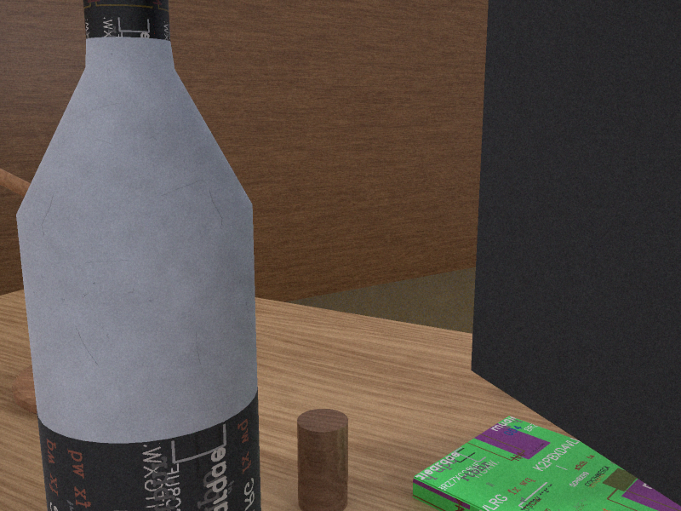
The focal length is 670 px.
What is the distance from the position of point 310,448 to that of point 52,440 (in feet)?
0.730

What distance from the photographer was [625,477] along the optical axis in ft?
1.550

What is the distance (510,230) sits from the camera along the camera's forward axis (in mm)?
283

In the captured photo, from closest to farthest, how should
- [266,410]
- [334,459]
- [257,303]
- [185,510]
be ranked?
[185,510], [334,459], [266,410], [257,303]

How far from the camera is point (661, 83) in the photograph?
20.6 cm

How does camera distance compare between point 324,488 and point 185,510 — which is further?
point 324,488

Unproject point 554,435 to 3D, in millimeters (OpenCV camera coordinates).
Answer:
(170, 143, 532)

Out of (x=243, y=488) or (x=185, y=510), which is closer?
(x=185, y=510)

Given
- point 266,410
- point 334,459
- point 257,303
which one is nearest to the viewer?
point 334,459

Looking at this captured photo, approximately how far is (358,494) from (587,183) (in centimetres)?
32.0

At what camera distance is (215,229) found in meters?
0.238

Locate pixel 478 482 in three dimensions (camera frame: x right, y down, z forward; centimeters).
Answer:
(9.6, 15.8, 46.6)

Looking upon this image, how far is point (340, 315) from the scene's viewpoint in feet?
2.903

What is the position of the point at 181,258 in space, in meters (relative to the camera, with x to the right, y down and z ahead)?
(-0.055, 0.001, 0.230)

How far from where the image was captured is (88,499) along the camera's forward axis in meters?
0.245

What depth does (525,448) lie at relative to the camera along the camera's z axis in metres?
0.512

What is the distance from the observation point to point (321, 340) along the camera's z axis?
0.792 metres

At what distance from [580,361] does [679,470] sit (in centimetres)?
5.0

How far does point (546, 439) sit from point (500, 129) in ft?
1.073

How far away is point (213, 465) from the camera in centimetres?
25.3

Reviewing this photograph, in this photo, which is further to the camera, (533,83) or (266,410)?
(266,410)

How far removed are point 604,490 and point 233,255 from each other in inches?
13.46

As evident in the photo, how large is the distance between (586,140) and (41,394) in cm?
21.8
